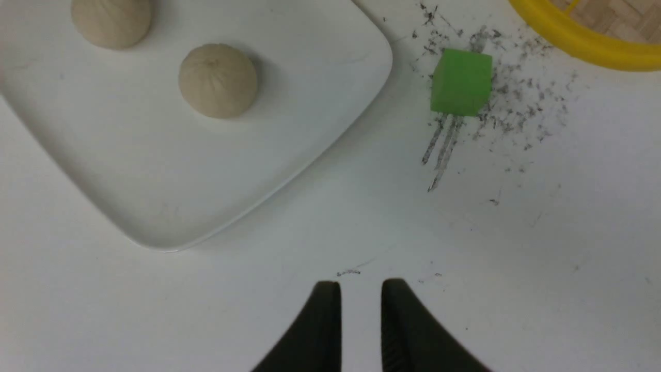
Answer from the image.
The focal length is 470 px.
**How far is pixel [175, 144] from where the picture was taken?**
Approximately 0.335 metres.

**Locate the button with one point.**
I don't see any button in this image.

